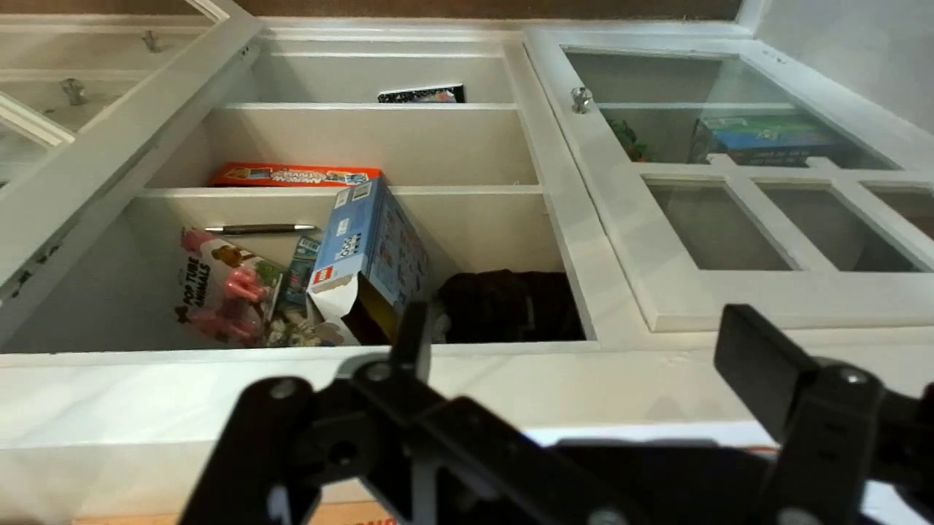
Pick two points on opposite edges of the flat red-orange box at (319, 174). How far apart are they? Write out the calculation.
True size ~ 27.3 cm
Edge pixels: (214, 174), (381, 175)
Apparent size = sqrt((381 - 214)**2 + (175 - 174)**2) = 167 px
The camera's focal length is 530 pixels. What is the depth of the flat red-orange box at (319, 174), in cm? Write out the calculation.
Depth = focal length * true size / apparent size = 530 * 27.3 / 167 = 86.6 cm
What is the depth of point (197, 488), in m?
0.08
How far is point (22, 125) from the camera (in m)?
0.56
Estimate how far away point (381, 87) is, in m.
1.15
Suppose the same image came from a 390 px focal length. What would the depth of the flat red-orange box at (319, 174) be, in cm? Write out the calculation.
Depth = focal length * true size / apparent size = 390 * 27.3 / 167 = 63.8 cm
